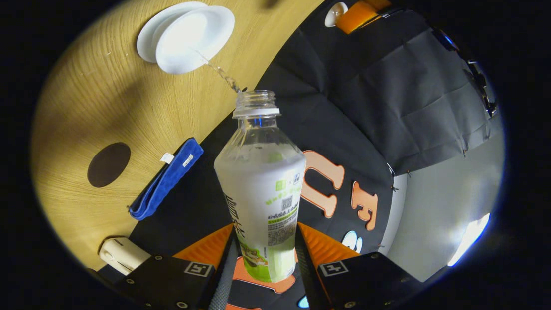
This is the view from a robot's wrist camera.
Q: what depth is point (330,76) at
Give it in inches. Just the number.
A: 28.8
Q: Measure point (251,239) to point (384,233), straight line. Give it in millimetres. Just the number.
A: 1325
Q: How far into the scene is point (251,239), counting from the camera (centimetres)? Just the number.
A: 9.9
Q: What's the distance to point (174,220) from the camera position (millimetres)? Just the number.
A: 411
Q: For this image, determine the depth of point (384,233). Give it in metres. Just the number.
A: 0.871
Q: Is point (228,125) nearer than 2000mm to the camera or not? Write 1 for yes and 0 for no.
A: 1
